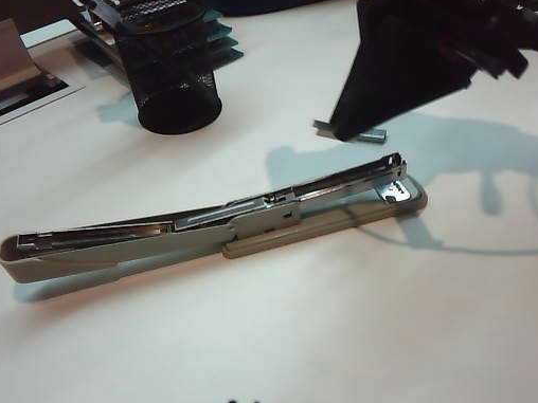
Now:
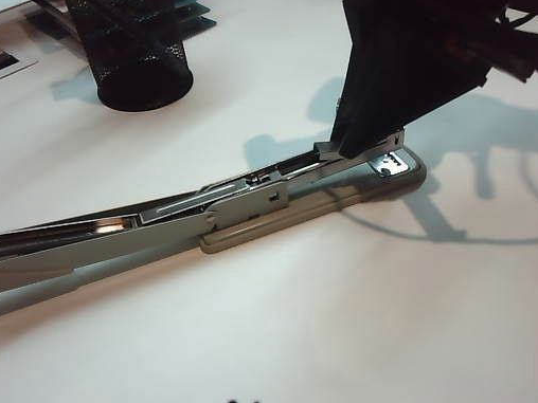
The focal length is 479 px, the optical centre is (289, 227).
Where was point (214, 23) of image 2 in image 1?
[242, 55]
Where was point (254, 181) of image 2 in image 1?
[272, 200]
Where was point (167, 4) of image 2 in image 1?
[200, 38]
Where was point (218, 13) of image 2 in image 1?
[246, 45]
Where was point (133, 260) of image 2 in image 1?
[167, 263]
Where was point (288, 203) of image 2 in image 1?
[300, 221]
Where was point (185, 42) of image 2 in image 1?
[216, 72]
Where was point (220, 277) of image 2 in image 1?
[240, 280]
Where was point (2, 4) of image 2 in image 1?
[53, 32]
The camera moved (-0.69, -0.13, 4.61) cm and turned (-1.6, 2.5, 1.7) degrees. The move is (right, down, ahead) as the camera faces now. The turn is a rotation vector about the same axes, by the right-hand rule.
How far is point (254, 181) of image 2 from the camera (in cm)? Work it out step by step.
Match in image 1: (272, 200)
Lens distortion: small
Without the rotation = (272, 200) rotated by (1.6, -2.5, -1.7) degrees = (250, 187)
Disparity in y = 187 - 181 = 6 px, too small to triangulate
Depth: about 28.8 cm
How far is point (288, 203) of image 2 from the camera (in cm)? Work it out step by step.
Match in image 1: (300, 221)
Lens distortion: small
Without the rotation = (300, 221) rotated by (1.6, -2.5, -1.7) degrees = (279, 208)
Disparity in x = 279 - 288 = -9 px, too small to triangulate
Depth: about 30.2 cm
